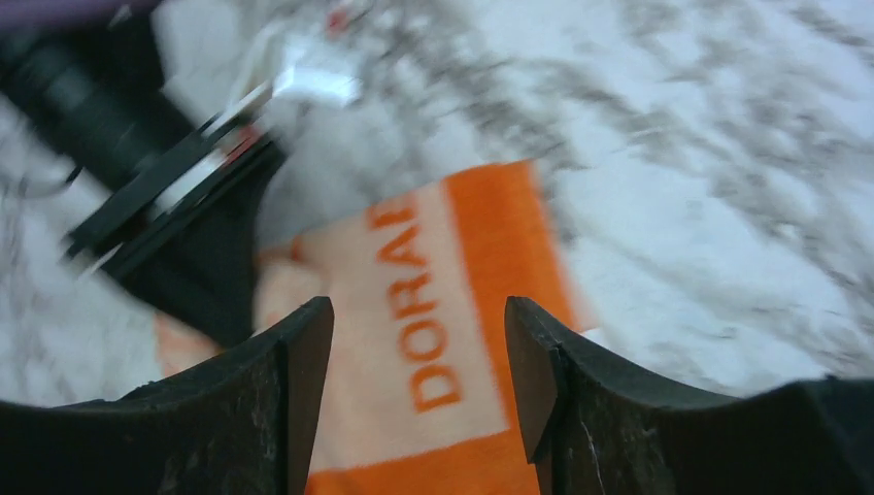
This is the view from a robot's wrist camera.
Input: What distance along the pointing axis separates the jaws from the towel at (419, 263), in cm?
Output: About 8 centimetres along the axis.
